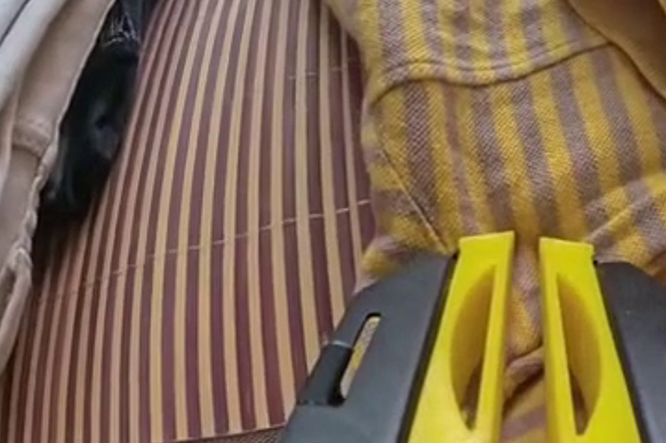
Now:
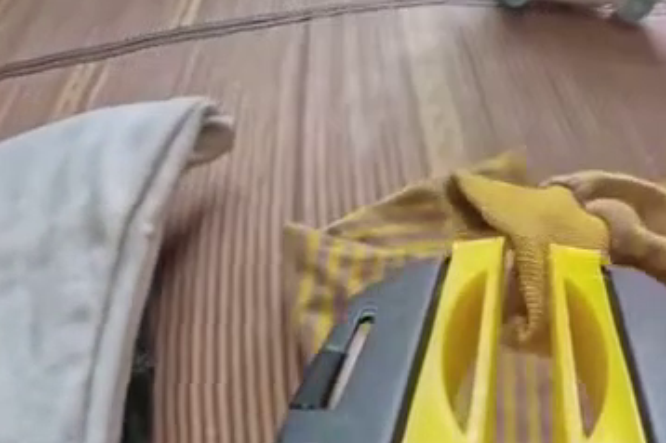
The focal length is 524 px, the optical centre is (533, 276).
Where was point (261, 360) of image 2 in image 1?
[285, 11]
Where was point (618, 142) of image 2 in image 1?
out of view
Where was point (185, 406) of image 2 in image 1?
[176, 82]
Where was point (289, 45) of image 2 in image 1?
out of view
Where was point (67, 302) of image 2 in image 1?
out of view
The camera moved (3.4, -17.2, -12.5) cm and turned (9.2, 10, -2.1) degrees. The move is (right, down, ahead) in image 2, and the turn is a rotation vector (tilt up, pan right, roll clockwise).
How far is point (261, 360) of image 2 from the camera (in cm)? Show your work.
Match in image 1: (285, 11)
Lens distortion: too large to triangulate
Depth ≈ 36.3 cm
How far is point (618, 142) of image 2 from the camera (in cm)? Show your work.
Match in image 1: out of view, so can't triangulate
Depth ≈ 55.7 cm
